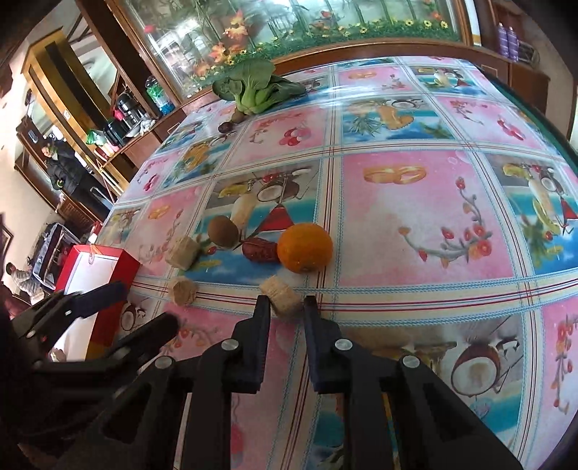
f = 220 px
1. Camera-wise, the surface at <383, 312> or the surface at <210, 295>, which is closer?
surface at <383, 312>
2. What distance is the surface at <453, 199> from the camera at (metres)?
0.124
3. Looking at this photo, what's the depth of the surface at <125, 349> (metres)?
0.089
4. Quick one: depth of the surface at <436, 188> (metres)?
0.134
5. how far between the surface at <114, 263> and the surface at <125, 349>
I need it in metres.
0.205
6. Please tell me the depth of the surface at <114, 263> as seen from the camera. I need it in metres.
0.233
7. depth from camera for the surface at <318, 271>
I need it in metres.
0.135
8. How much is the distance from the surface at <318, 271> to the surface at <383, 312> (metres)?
0.047
